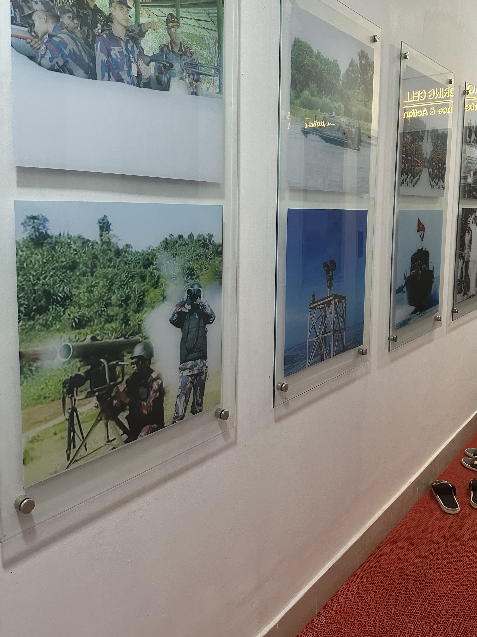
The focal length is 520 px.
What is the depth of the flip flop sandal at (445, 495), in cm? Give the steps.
Edge pixels: (438, 480), (455, 513)
Real span ≈ 19.4 cm
Span in pixels = √((455 − 438)² + (513 − 480)²) = 37 px
Distance from the camera = focal length × real span ÷ span in pixels = 520 × 19.4 ÷ 37 = 272.6 cm
